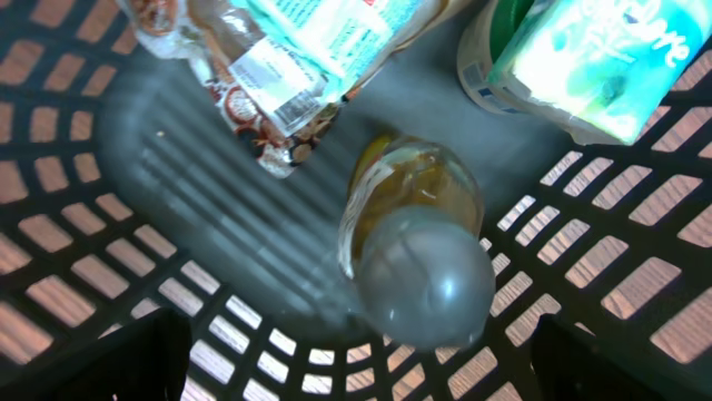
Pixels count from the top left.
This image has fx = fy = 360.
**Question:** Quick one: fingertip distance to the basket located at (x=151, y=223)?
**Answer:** 0.188 m

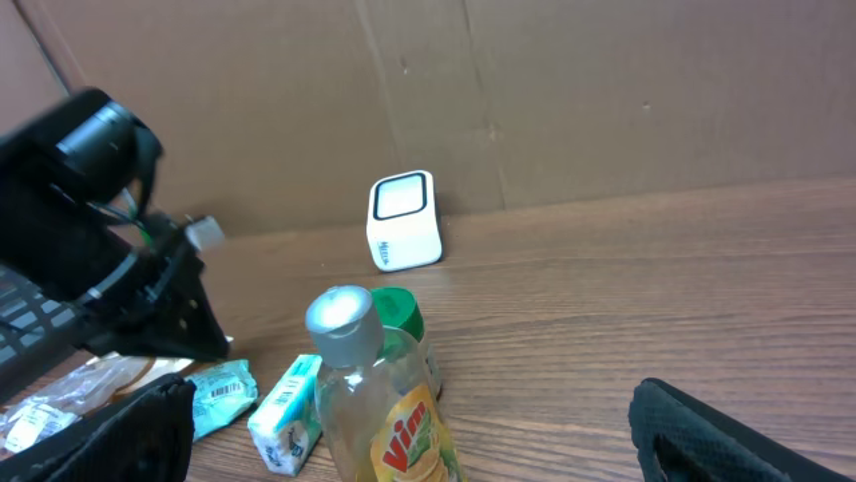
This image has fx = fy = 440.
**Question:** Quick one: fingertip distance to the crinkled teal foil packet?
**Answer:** 0.353 m

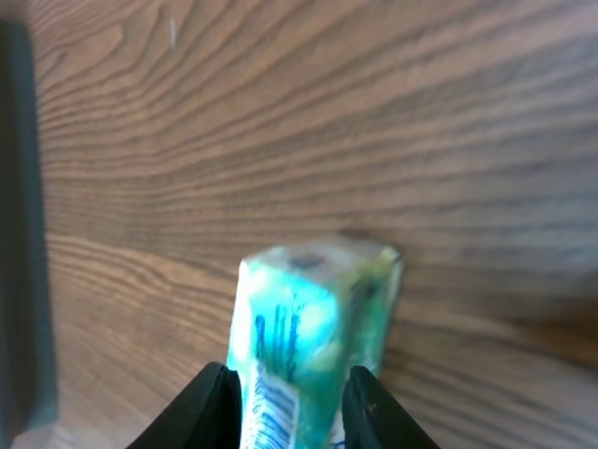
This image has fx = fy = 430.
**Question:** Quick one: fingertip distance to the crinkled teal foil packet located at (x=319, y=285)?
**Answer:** 0.024 m

